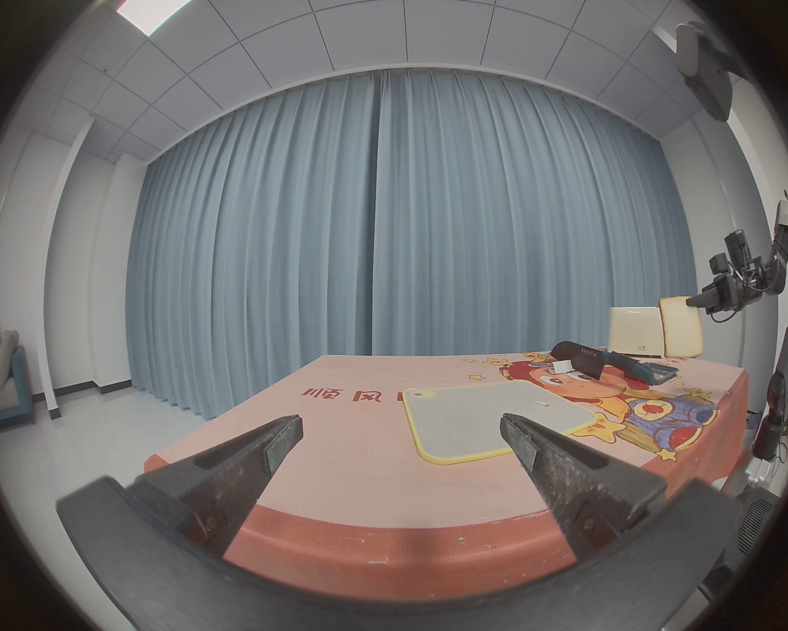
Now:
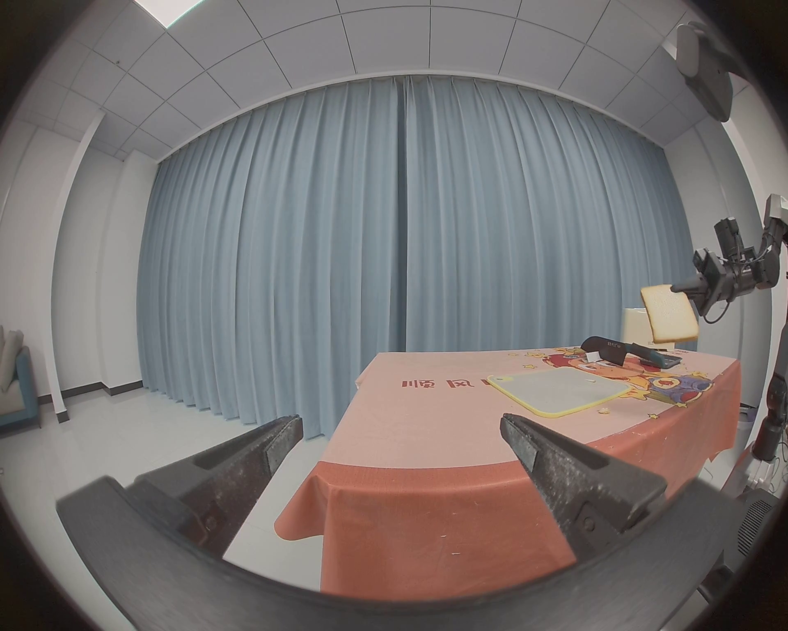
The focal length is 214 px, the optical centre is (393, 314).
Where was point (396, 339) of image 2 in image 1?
[363, 339]
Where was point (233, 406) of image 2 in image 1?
[211, 406]
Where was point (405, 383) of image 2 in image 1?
[308, 392]
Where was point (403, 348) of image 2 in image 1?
[368, 349]
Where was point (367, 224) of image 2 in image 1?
[335, 222]
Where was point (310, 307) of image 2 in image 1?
[280, 308]
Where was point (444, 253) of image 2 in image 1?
[413, 250]
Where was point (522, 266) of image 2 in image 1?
[500, 263]
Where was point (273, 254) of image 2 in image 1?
[246, 254]
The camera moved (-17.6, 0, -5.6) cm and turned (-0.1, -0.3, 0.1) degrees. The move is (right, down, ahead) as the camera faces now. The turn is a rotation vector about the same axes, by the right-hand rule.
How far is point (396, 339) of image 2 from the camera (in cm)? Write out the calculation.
Same point in image 1: (363, 339)
Lens distortion: small
With the camera's turn undone = (363, 339) rotated by (0.1, 0.3, -0.1) degrees = (364, 339)
Parallax in x = 364 − 396 = -32 px
Pixels from centre = 364 − 393 = -29 px
Depth = (focal length × move right − pixels from centre × move ahead) ÷ parallax = (214 × (-17.6) − (-29) × (-5.6)) ÷ (-32) = (-3766.4 − 162.4) ÷ (-32) = -3928.8 ÷ (-32) = 122.8 cm
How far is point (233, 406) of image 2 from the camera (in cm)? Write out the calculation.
Same point in image 1: (211, 406)
Lens distortion: too large to triangulate
Depth ≈ 136.8 cm
